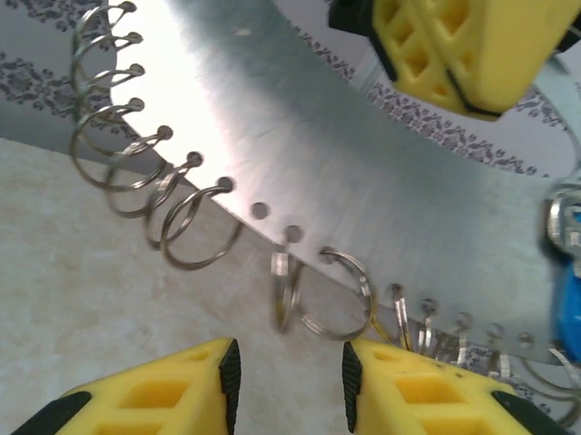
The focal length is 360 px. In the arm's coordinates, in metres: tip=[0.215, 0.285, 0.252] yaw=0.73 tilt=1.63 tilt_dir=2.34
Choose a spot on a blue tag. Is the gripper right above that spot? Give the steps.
Blue tag: at (567, 313)
Where the gripper would land: (293, 355)
Error right in the picture ~ 0.056 m
Error up in the picture ~ 0.002 m
Picture right, in the arm's axes = (cos(yaw), sin(yaw)) = (cos(0.73), sin(0.73)) = (0.745, 0.667)
Picture up, in the arm's axes = (-sin(yaw), cos(yaw)) = (-0.667, 0.745)
Move = error right * picture right + error up * picture up = 0.056 * (0.745, 0.667) + 0.002 * (-0.667, 0.745) = (0.040, 0.039) m
Target = tip + move = (0.215, 0.285) + (0.040, 0.039) = (0.255, 0.324) m
Distance to move = sqrt(0.040**2 + 0.039**2) = 0.056 m
Lined up (within 0.02 m)? 0.056 >= 0.02, so no
